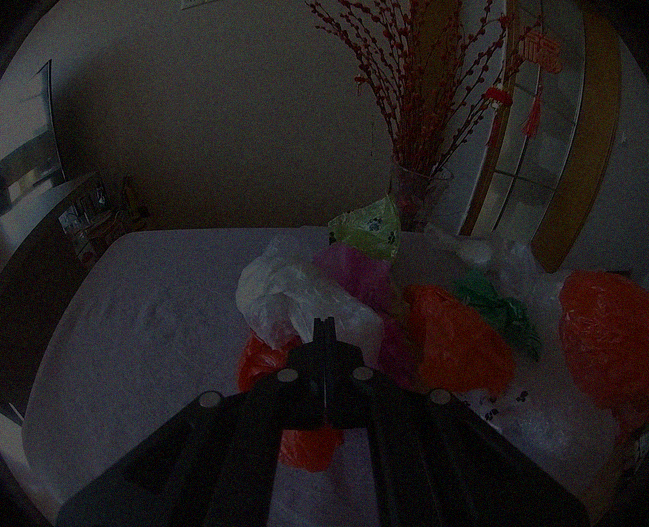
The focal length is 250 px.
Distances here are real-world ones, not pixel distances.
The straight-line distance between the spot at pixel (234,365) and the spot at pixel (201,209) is 837 mm.
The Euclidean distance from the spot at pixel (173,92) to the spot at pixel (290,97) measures 393 mm.
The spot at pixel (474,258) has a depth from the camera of 254 mm.
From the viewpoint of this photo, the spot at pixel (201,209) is 860 mm away.
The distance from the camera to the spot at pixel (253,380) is 139 mm.
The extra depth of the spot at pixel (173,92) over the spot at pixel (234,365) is 367 mm.
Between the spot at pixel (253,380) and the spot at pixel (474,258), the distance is 261 mm.
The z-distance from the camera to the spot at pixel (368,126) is 682 mm.
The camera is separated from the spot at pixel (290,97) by 614 mm.
